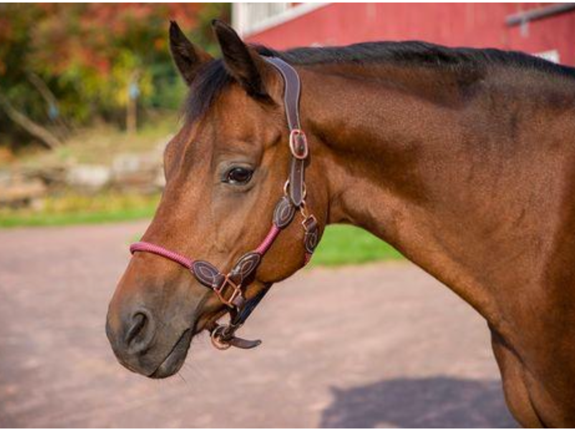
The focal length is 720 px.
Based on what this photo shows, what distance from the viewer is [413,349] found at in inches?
248

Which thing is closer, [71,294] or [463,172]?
[463,172]

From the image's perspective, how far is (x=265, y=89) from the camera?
2263 millimetres

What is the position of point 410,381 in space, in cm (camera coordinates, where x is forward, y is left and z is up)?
(548, -94, -127)

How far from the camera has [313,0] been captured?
45.3 feet

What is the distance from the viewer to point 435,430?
349 cm

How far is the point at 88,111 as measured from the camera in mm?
23698

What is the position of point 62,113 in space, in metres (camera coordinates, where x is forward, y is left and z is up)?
(23.44, 7.35, 3.33)

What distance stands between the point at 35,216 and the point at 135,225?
2.70 meters

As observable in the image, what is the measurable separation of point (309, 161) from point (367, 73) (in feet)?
1.26

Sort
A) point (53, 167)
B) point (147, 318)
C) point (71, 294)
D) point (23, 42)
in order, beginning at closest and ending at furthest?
point (147, 318), point (71, 294), point (53, 167), point (23, 42)

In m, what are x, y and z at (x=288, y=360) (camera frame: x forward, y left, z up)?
(6.16, -0.01, -1.25)

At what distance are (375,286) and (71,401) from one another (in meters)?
4.54

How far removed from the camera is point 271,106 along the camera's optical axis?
2308 mm

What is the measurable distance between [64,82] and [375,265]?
1611 cm

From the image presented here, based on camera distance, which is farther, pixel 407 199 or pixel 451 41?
pixel 451 41

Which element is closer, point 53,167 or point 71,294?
point 71,294

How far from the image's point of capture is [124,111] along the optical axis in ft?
80.1

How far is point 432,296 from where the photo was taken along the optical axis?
27.2 ft

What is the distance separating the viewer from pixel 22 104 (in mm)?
23124

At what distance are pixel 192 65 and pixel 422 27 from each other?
27.4 feet

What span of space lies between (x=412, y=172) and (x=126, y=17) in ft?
68.2

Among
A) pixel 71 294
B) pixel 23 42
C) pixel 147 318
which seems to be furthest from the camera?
pixel 23 42
